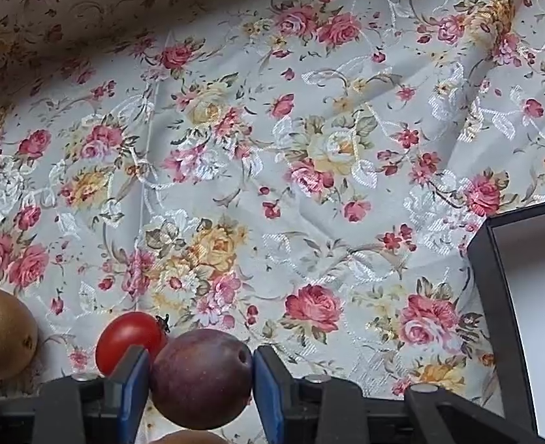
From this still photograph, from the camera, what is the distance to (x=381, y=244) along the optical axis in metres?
0.241

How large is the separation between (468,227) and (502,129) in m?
0.067

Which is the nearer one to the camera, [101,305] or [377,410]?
[377,410]

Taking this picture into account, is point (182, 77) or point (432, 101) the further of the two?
point (182, 77)

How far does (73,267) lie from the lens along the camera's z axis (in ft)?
0.852

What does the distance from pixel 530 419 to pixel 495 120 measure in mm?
166

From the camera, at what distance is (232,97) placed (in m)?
0.288

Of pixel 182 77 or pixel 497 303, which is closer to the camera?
pixel 497 303

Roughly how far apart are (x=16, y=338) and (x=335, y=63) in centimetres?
24.1

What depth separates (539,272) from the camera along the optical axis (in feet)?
0.724

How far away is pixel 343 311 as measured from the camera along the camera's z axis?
0.231m

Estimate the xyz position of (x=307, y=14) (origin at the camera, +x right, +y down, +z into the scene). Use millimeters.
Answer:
(26, -137, 305)

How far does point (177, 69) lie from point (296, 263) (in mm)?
152

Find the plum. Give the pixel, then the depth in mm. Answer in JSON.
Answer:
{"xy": [202, 376], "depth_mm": 121}

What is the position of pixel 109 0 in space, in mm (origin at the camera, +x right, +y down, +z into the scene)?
(-110, -159, 306)

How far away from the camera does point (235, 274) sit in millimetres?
246

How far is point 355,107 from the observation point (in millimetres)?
274

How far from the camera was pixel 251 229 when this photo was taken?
25.2 cm
